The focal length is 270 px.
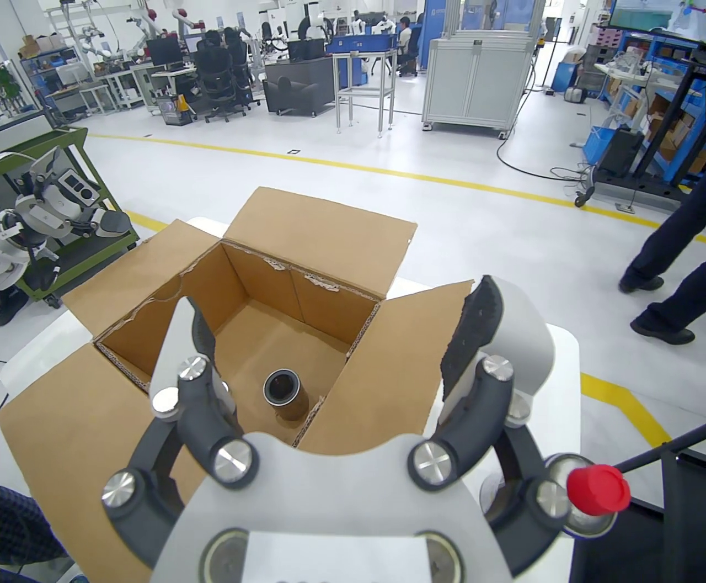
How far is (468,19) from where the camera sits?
2.425m

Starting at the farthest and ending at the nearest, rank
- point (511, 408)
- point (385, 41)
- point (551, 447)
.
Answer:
point (385, 41) > point (551, 447) > point (511, 408)

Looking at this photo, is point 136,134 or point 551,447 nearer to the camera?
point 551,447

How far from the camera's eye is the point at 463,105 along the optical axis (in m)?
2.718

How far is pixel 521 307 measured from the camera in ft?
0.269

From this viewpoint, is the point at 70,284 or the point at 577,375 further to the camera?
the point at 70,284

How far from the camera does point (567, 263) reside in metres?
1.372

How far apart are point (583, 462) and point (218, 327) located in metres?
0.540

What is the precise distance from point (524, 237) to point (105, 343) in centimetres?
189.5

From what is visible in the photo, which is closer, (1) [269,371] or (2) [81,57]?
(1) [269,371]

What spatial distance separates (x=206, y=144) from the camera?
3049 mm

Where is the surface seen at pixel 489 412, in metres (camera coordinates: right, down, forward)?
(0.037, 0.034, 0.065)

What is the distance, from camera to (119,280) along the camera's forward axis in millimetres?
392

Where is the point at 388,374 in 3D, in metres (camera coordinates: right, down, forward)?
(0.037, 0.082, 0.225)

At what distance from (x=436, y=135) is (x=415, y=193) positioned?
138.2cm

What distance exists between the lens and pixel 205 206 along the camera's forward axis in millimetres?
2008

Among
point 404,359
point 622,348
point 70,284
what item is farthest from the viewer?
point 70,284

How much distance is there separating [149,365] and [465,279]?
1.338m

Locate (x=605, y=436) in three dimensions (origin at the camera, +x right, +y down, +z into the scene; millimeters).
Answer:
(848, 511, 758)

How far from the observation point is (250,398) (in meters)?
0.416

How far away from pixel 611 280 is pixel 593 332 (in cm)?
44.1

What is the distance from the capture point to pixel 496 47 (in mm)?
2267

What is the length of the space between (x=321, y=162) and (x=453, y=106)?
162.4cm
